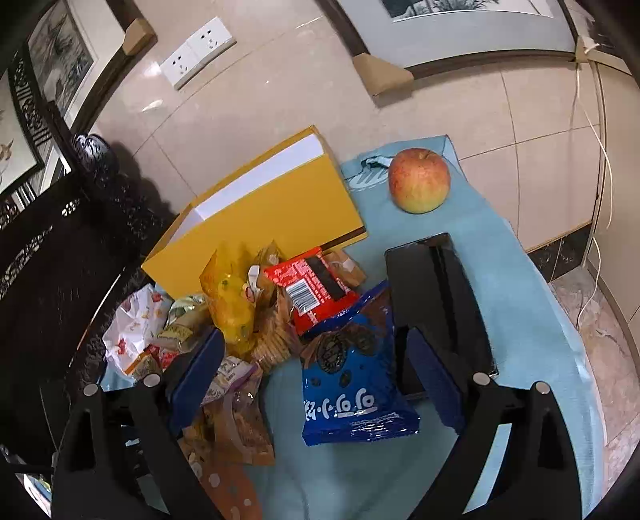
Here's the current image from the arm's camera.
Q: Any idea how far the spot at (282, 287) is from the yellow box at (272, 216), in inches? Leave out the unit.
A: 3.6
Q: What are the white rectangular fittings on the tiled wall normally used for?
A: They are power outlets, used for plugging in electrical devices.
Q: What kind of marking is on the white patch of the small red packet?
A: A black barcode
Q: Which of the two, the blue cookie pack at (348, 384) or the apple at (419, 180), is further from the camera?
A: apple
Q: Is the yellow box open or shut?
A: The yellow box is open.
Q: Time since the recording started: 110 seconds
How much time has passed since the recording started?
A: 110 seconds have passed since the recording started.
